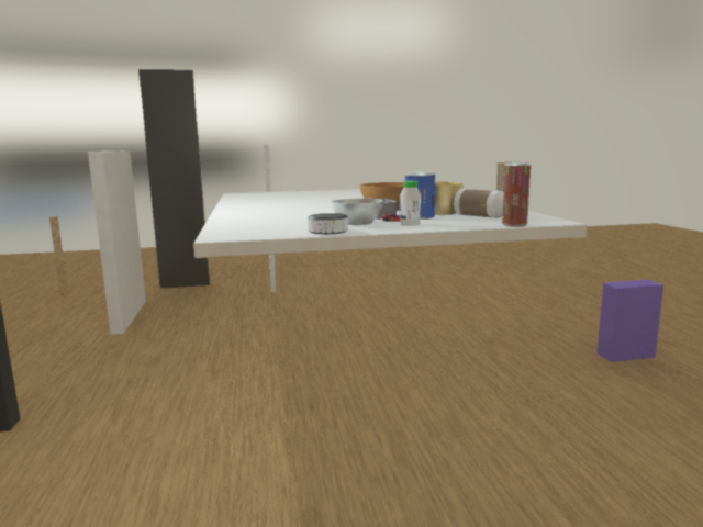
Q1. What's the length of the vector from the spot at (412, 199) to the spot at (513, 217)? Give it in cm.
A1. 21.8cm

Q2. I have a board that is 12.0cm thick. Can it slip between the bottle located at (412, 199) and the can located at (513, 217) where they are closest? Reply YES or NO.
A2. YES

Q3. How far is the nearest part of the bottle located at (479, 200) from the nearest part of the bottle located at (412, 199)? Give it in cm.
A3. 15.5cm

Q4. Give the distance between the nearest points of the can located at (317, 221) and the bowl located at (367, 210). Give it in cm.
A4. 3.1cm

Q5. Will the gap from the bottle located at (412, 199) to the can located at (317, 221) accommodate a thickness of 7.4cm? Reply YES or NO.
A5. YES

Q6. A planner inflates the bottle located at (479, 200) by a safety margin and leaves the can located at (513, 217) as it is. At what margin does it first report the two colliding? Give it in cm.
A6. 4.9cm

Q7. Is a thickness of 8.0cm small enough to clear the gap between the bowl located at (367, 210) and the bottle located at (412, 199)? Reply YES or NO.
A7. NO

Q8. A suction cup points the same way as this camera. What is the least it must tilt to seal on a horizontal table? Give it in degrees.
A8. 77°

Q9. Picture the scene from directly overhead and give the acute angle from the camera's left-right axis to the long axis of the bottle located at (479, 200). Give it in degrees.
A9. 45°

